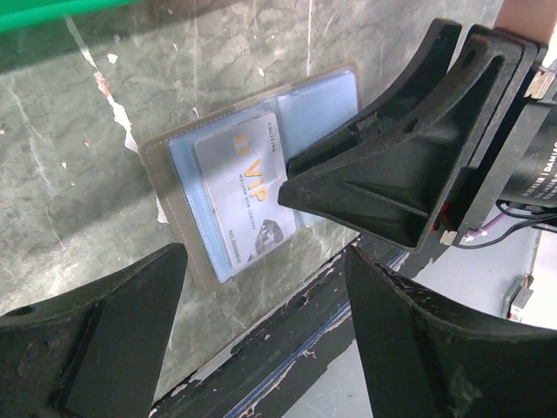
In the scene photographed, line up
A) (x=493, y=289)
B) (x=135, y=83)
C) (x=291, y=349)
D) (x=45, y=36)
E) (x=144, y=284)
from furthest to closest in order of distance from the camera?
(x=493, y=289) → (x=291, y=349) → (x=135, y=83) → (x=45, y=36) → (x=144, y=284)

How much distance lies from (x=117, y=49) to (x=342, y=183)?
0.405ft

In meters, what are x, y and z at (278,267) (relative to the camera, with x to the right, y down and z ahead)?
(0.000, 0.042, 0.257)

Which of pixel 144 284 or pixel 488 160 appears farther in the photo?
pixel 488 160

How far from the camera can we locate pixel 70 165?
153mm

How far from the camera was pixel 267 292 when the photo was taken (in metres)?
0.258

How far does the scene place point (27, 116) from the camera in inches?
5.44

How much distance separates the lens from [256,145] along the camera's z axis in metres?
0.199

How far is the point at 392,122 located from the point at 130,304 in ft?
0.538

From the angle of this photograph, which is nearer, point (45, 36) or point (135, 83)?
point (45, 36)

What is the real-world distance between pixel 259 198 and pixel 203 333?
10.1cm

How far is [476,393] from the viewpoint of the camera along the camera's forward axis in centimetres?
6.0

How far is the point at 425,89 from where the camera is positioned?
0.183m

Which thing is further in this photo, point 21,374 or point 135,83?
point 135,83

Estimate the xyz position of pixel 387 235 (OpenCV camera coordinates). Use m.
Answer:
(0.059, 0.013, 0.182)

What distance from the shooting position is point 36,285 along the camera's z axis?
159 mm

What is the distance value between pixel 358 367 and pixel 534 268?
2.291 ft

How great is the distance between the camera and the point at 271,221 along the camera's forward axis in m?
0.225

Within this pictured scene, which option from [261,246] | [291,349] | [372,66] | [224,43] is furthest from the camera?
[291,349]

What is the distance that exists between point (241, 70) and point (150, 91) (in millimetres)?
53

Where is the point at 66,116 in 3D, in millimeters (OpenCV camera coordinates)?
(-92, -41, 146)

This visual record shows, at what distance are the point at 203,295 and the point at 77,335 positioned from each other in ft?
0.491

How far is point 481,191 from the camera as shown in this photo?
156mm
